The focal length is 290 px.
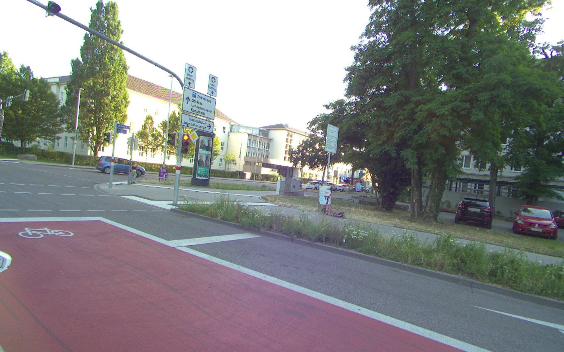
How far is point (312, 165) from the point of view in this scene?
1475 inches

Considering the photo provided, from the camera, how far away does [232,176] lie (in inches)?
2138

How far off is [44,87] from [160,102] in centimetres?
2220

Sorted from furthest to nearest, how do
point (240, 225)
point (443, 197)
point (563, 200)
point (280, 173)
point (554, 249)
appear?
1. point (280, 173)
2. point (563, 200)
3. point (443, 197)
4. point (554, 249)
5. point (240, 225)

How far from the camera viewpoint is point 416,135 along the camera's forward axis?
1350cm

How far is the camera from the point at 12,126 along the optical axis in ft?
115

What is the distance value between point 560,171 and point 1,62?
67.7m

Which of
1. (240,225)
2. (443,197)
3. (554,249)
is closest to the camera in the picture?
(240,225)

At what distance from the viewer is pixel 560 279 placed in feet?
19.1

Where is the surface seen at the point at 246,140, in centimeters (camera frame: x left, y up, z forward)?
(935, 1044, 7328)

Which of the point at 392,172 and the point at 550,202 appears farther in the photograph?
the point at 550,202

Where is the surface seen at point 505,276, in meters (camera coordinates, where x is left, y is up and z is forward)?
(-4.48, -1.80, 5.82)

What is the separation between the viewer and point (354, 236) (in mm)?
7906

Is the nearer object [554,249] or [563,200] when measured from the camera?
[554,249]

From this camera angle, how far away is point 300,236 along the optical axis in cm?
819

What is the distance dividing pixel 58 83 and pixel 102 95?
25.9 meters

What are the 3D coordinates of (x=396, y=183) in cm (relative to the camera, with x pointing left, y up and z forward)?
(-799, 4, 2053)

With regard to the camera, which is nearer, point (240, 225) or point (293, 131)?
point (240, 225)

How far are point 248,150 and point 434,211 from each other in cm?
6258

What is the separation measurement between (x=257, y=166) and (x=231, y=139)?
49.7 feet

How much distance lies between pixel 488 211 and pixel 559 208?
57.5 feet

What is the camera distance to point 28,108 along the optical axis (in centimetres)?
3489

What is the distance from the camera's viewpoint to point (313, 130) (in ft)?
138
